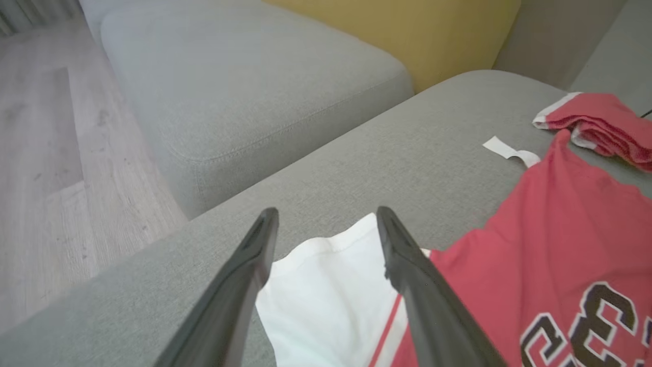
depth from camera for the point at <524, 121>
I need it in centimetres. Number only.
35.0

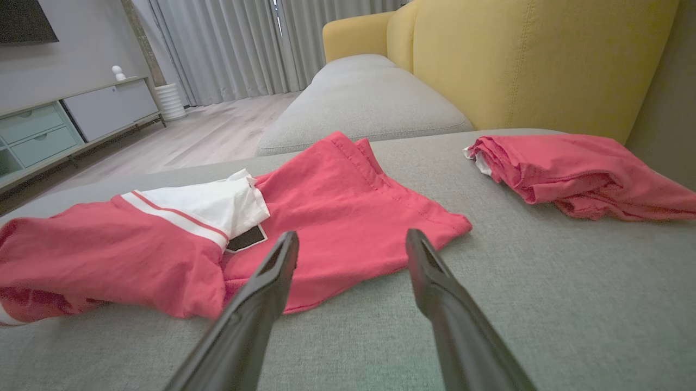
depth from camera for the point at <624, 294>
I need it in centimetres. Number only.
17.4

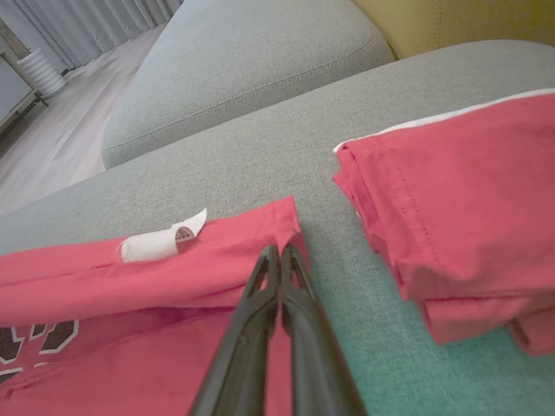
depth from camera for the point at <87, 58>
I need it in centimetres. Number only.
323.3

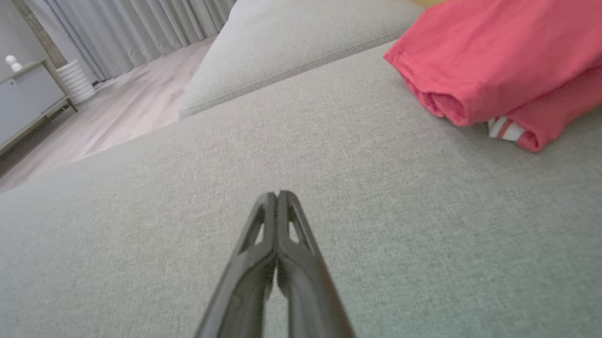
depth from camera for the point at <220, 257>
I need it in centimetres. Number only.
20.8

